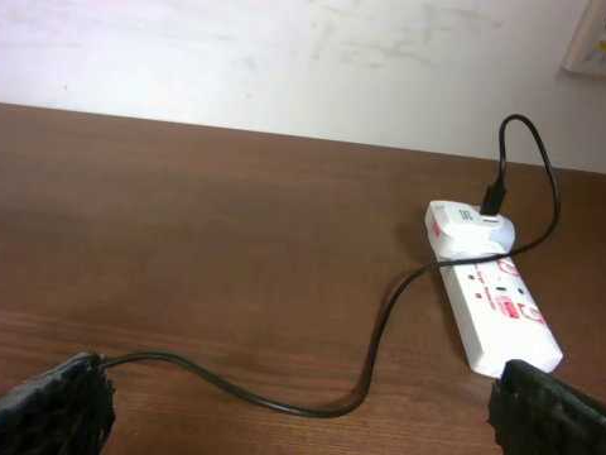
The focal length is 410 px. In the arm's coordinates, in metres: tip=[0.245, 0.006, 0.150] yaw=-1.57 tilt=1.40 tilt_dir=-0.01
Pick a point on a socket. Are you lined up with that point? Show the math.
Socket: at (499, 310)
Spot straight below the gripper: below the image
Offset right in the image ≈ 0.161 m
Offset up in the image ≈ 0.168 m
Image right, in the arm's axes = (cos(yaw), sin(yaw)) = (cos(-1.57), sin(-1.57)) = (0.001, -1.000)
Image up, in the arm's axes = (-sin(yaw), cos(yaw)) = (1.000, 0.001)
Move = offset right × image right + offset up × image up = 0.161 × (0.001, -1.000) + 0.168 × (1.000, 0.001) = (0.168, -0.161) m
New position = tip + move = (0.245, 0.006) + (0.168, -0.161) = (0.413, -0.155) m
Length of the move = √(0.168² + (-0.161)²) = 0.233 m
Lined up (within 0.02 m)? 0.233 ≥ 0.02, so no
